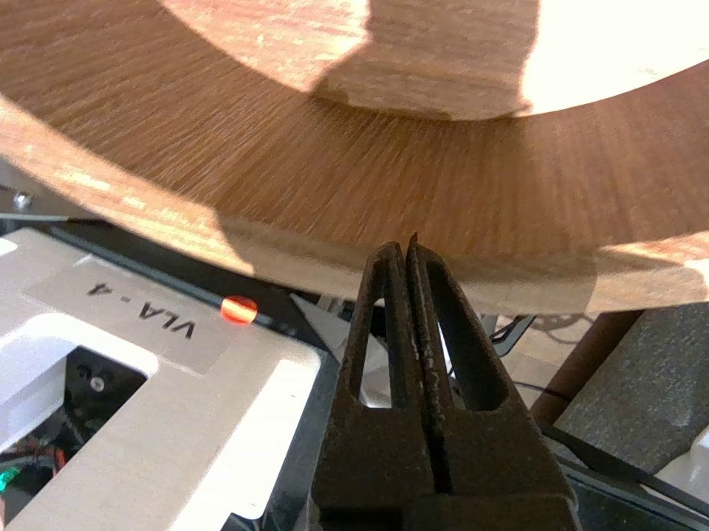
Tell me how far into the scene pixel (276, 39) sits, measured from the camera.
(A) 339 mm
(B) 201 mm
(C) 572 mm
(B) 201 mm
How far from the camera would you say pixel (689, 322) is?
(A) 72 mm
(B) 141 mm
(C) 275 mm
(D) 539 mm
(D) 539 mm
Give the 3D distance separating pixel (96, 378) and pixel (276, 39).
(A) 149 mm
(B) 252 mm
(B) 252 mm
